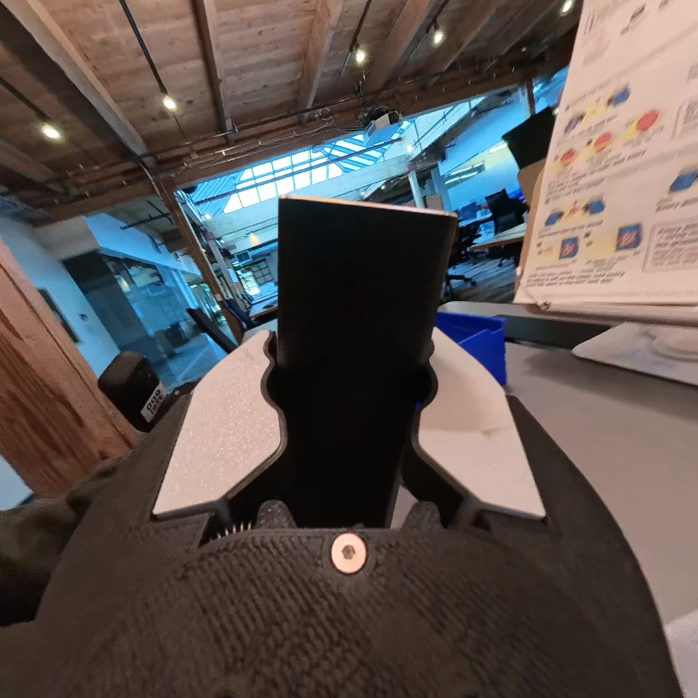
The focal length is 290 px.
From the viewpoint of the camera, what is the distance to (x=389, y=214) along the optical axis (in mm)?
86

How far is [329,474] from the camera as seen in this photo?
0.379ft

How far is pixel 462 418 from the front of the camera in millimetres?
81

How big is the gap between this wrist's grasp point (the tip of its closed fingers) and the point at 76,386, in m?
0.93

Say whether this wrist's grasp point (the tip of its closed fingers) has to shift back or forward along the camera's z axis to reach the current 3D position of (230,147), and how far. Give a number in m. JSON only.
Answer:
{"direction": "forward", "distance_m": 4.479}

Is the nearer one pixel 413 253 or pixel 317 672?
pixel 317 672

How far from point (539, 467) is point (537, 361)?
0.49 meters

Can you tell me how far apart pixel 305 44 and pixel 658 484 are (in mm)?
5181

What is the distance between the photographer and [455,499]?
65 mm

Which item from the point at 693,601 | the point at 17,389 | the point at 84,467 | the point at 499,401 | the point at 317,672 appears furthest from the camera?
the point at 84,467

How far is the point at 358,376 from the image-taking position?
103mm

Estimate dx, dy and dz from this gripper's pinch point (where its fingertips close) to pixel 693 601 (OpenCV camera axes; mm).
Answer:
(211, 162, 35)

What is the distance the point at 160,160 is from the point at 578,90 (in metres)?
5.76

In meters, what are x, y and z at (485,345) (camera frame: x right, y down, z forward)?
(0.194, -0.004, 0.414)

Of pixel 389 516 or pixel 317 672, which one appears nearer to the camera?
pixel 317 672

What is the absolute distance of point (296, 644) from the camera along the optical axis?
41mm

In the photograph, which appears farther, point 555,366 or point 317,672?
point 555,366

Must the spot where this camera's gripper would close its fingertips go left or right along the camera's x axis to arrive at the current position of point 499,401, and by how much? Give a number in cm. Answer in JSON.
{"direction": "right", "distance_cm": 4.4}

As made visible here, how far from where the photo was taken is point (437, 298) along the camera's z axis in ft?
0.31

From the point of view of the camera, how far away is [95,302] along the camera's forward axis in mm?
4788

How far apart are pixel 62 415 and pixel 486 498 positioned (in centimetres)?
95.5

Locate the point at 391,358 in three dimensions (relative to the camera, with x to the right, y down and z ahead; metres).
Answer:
(0.015, 0.003, 0.101)

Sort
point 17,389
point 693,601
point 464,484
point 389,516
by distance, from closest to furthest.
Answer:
point 464,484, point 389,516, point 693,601, point 17,389

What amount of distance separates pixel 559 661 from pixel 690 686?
23.0 centimetres

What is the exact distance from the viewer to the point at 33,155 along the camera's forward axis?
3676mm

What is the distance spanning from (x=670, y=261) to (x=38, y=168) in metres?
5.95

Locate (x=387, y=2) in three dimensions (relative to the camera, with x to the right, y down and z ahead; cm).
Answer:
(45.3, -405.8, 342.8)
